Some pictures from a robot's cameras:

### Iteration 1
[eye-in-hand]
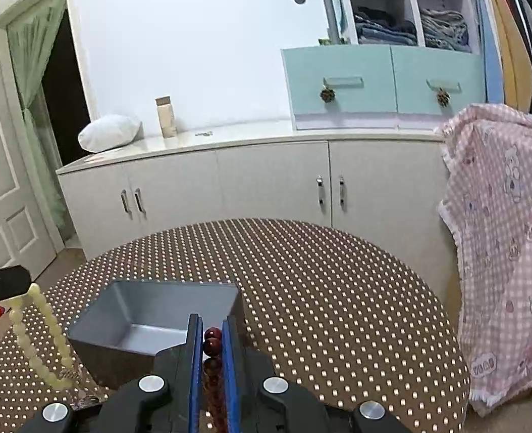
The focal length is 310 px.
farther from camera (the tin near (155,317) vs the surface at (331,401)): The tin near (155,317).
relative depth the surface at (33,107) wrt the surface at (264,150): 83.8 cm.
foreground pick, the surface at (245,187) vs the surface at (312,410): The surface at (312,410).

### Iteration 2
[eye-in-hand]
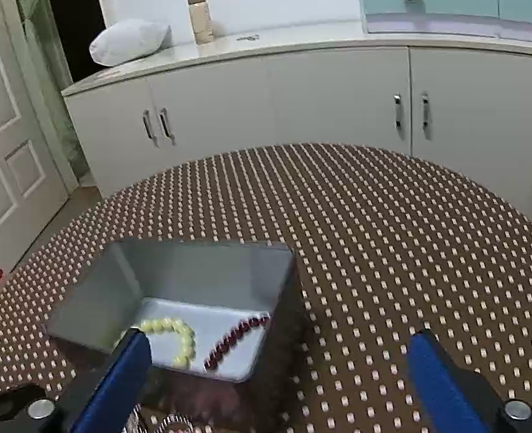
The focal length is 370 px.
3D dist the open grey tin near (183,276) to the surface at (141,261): 3.4 cm.

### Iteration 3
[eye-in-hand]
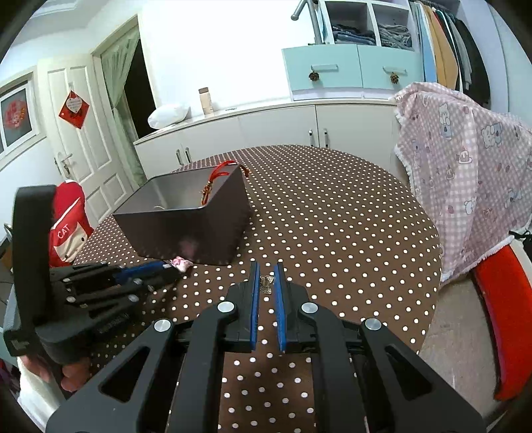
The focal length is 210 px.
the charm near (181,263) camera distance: 19.2 cm.
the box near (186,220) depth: 16.4 cm.
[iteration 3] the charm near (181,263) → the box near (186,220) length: 5.5 cm.
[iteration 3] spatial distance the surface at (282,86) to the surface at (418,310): 141.4 cm.
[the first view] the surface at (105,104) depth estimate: 148.2 cm.
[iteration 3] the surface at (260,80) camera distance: 116.6 cm.
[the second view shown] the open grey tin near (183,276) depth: 26.4 cm.
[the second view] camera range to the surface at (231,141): 108.1 cm.
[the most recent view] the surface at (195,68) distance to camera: 115.2 cm.
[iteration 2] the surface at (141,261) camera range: 26.8 cm.
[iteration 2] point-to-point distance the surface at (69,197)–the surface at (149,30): 136.4 cm.
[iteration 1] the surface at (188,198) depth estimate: 110.6 cm.
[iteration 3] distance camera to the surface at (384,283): 14.1 cm.
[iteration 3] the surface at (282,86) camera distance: 116.8 cm.
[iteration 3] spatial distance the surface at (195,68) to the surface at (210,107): 38.7 cm.
